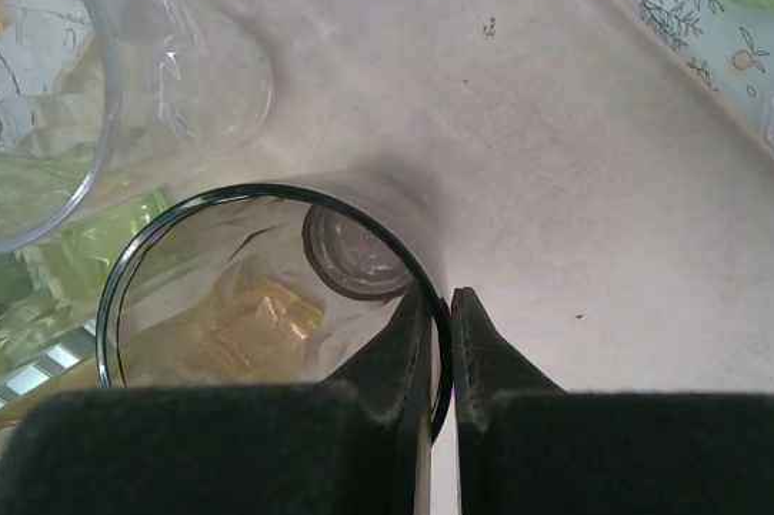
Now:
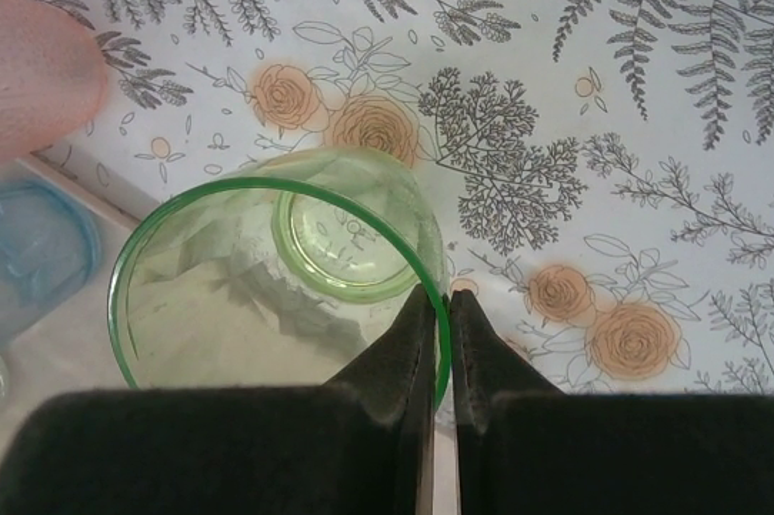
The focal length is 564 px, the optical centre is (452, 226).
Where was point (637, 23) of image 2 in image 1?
out of view
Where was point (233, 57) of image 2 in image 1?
out of view
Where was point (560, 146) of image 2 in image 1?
out of view
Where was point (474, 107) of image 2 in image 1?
out of view
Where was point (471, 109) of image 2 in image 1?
out of view
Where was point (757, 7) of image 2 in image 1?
out of view
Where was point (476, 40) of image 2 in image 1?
out of view
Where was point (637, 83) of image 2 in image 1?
out of view
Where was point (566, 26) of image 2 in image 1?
out of view
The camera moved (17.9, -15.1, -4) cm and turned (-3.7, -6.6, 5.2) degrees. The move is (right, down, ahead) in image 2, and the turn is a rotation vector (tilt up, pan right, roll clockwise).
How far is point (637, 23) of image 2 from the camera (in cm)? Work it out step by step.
In image 1: out of view, so can't triangulate
Depth by eye ≈ 21.6 cm
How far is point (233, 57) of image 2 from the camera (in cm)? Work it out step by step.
In image 1: out of view, so can't triangulate
Depth by eye ≈ 23.7 cm
